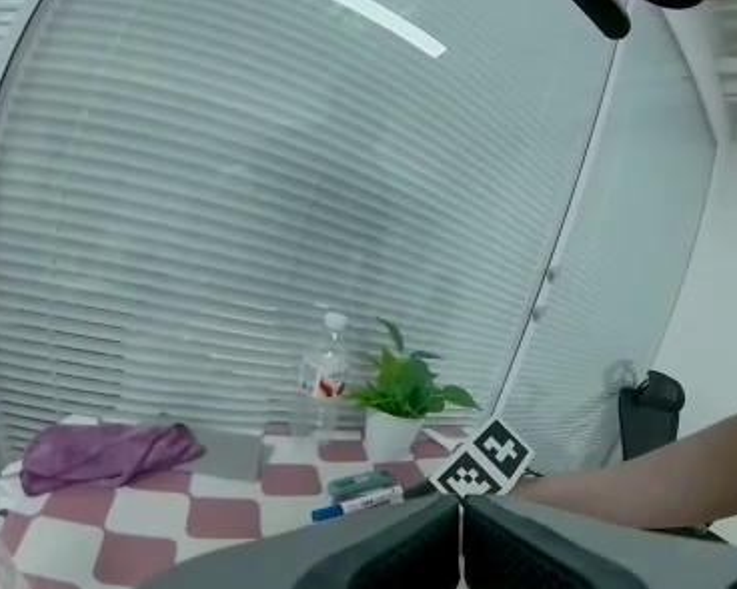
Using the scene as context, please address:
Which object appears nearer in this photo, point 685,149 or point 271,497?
point 271,497

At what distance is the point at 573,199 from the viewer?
649 millimetres

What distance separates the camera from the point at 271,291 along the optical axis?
1.659ft

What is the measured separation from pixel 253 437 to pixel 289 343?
0.166 metres

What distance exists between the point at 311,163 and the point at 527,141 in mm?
464

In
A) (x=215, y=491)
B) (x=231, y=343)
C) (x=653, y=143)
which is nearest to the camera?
(x=215, y=491)

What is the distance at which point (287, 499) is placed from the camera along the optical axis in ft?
1.168

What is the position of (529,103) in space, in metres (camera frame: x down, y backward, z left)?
(-0.446, -0.571, -0.326)

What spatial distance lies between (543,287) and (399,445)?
519mm

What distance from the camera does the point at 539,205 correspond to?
634mm

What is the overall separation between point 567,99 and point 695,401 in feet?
5.049

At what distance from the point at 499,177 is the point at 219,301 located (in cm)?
57.1

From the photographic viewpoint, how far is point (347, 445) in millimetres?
512

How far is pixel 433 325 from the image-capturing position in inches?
24.06

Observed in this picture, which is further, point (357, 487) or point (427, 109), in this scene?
point (427, 109)

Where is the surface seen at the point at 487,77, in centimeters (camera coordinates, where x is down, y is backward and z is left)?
(-45.3, -53.1, -20.9)

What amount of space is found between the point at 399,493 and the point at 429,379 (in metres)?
0.195

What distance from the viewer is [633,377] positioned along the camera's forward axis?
1047mm

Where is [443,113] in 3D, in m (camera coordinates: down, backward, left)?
(-0.343, -0.527, -0.121)

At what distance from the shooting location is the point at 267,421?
532 millimetres

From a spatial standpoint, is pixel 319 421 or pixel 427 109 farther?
pixel 427 109

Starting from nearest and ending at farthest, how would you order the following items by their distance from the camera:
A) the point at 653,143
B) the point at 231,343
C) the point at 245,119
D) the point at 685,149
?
1. the point at 245,119
2. the point at 231,343
3. the point at 653,143
4. the point at 685,149

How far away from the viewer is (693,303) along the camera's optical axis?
99.3 centimetres
